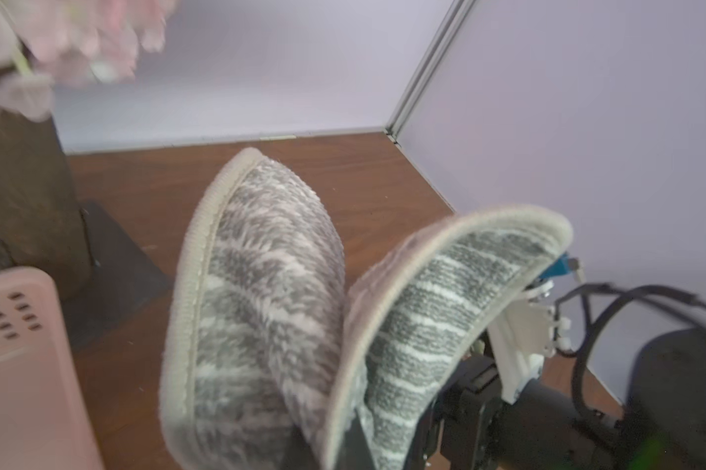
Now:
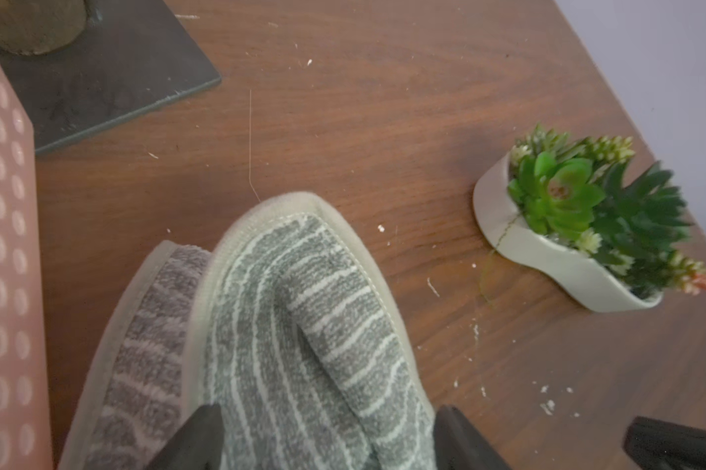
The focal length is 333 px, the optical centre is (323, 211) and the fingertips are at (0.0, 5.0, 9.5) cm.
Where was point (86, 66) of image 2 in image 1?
[90, 298]
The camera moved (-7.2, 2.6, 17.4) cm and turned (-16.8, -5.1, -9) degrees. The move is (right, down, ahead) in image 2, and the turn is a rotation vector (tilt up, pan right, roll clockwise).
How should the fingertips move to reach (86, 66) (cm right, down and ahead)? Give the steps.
Match in image 1: (90, 298)
Lens distortion: small, but non-square pixels can throw off triangulation
Depth by eye ≈ 20.3 cm
Right of the camera ≈ -14.5 cm
Down from the camera ≈ -8.3 cm
From the fingertips = (right, down, depth) − fingertips = (-14.5, -8.3, 20.3) − (0.0, 5.0, 9.5) = (-14.5, -13.3, 10.8) cm
Between the fingers? no
